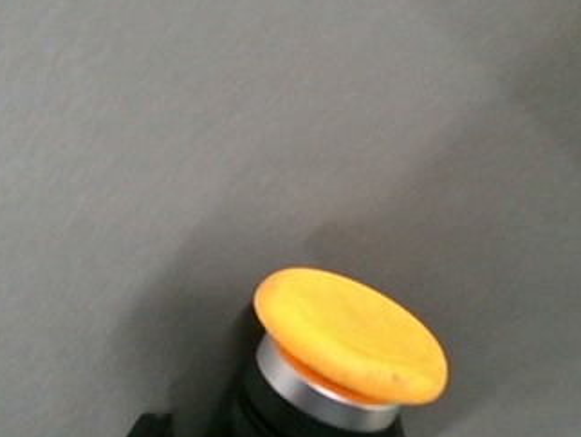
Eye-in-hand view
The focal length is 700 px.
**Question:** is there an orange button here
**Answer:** yes

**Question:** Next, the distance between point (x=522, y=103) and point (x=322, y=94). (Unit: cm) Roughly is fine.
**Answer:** ~4cm

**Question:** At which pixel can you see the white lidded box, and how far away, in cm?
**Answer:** This image doesn't seem to have a white lidded box in it.

